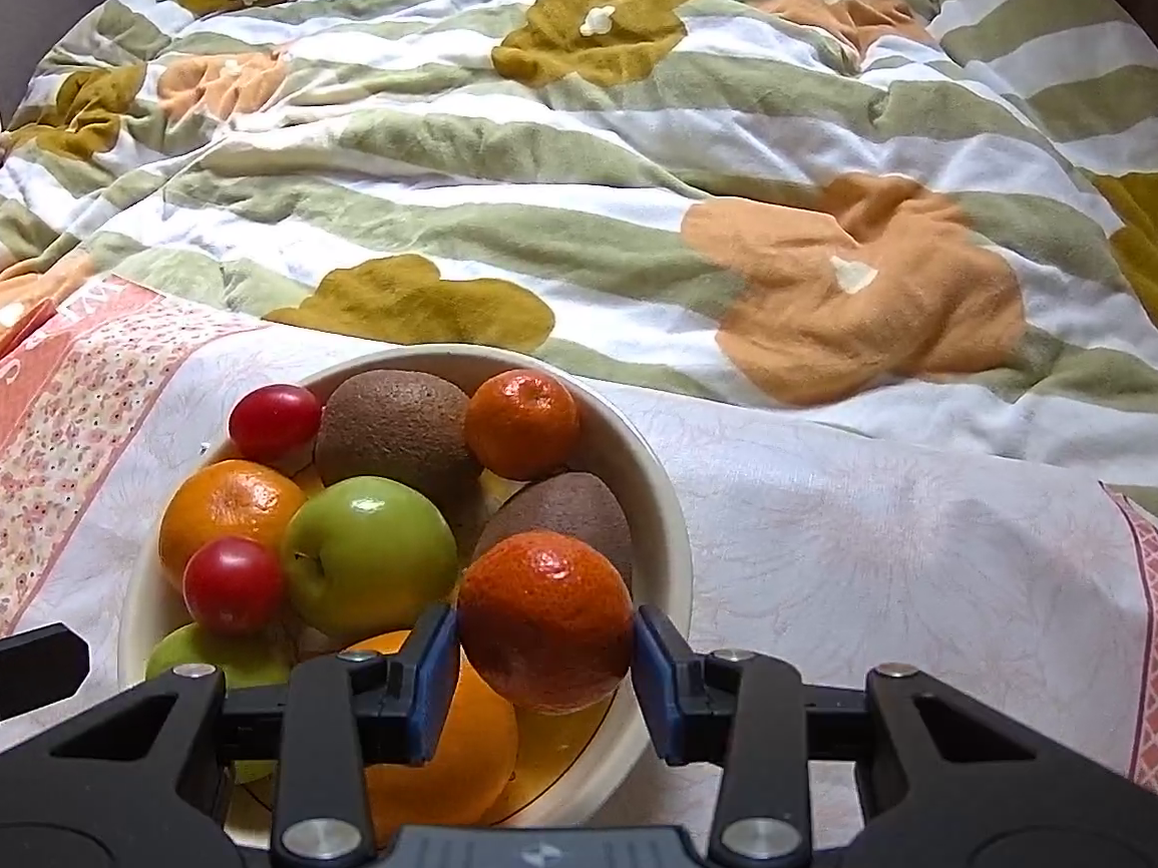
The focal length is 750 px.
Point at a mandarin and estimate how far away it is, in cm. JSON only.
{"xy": [546, 613], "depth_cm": 13.1}
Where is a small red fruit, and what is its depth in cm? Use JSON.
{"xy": [235, 586], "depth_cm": 20.6}
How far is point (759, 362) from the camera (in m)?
0.512
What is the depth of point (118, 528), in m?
0.314
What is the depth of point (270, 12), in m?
1.147
